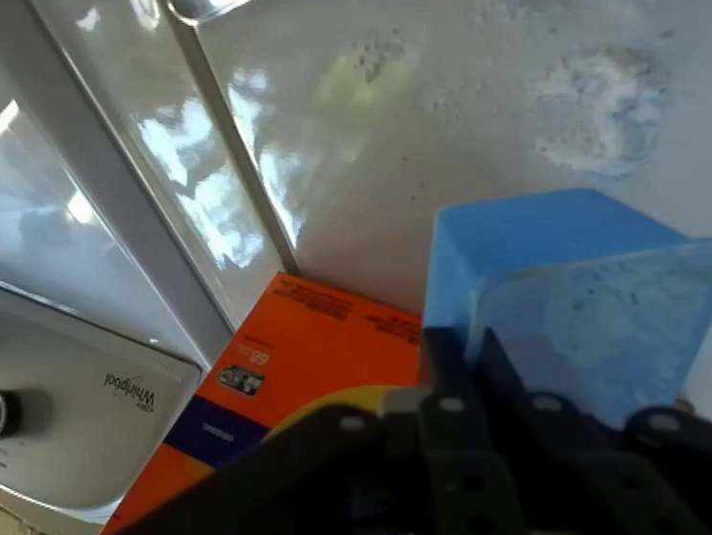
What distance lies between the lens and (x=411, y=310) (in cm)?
36.8

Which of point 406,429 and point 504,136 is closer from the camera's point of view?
point 406,429

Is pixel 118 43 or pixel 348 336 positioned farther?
pixel 348 336

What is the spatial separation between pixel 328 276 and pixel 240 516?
0.970 feet

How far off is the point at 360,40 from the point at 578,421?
0.545 feet

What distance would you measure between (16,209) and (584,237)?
501mm

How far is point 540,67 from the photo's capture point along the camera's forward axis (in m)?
0.22

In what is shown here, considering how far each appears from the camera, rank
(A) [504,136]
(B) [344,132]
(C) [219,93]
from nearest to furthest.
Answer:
1. (A) [504,136]
2. (B) [344,132]
3. (C) [219,93]

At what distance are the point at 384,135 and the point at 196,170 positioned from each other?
0.432ft

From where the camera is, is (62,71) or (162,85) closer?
(162,85)

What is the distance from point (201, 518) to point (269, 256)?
0.31m

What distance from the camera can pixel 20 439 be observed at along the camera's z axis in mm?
683

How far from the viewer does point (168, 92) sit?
329 mm

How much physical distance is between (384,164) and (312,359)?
11.8cm

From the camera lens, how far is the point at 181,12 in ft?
0.92

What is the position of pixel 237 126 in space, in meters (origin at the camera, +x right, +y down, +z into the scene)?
(-0.054, -0.064, 0.322)

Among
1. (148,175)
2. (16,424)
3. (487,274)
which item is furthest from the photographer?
(16,424)

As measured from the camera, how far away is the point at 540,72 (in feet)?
0.73

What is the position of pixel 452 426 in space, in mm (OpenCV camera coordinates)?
(16, 27, 121)

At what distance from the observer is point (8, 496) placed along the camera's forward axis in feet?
3.21

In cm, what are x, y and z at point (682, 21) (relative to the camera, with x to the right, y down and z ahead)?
(8.5, -6.4, 19.0)

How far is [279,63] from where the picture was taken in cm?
27.7

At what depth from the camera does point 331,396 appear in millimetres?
345
